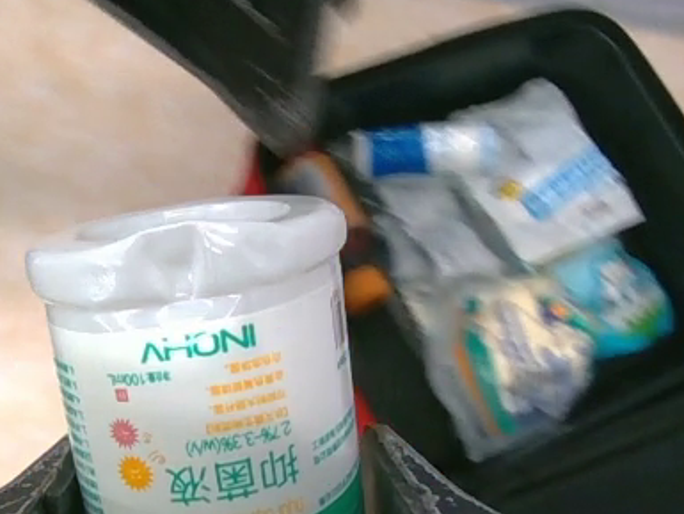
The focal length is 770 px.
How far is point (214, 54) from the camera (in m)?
0.183
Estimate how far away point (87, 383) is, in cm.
10.2
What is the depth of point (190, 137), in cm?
48.7
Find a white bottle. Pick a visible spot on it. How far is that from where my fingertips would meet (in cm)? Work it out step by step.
Where the fingertips would meet: pixel (239, 440), depth: about 14.9 cm
White bottle: pixel (189, 292), depth: about 9.5 cm
Ahead = object depth - fingertip depth = 9.5 - 14.9 = -5.4 cm
Right of the fingertips: about -0.5 cm
Down from the fingertips: about -2.6 cm
Distance = sqrt(ahead^2 + right^2 + down^2) = sqrt((-5.4)^2 + (-0.5)^2 + (-2.6)^2) = 6.0 cm
